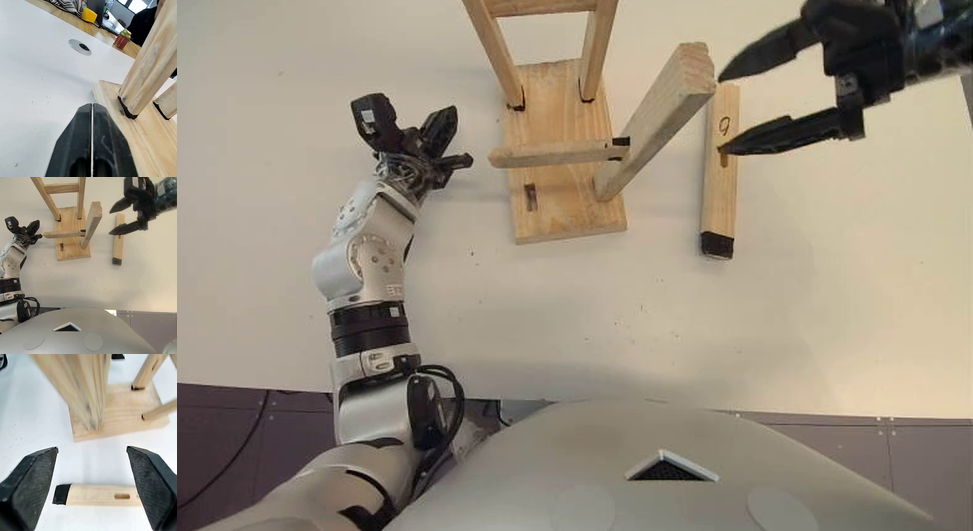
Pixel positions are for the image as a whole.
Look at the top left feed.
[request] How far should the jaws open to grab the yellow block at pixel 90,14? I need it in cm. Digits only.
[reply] 6.5
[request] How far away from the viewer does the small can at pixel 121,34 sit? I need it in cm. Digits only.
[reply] 49.6
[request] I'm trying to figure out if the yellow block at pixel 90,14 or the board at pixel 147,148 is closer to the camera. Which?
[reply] board
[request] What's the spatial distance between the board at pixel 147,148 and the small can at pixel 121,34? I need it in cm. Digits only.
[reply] 49.6
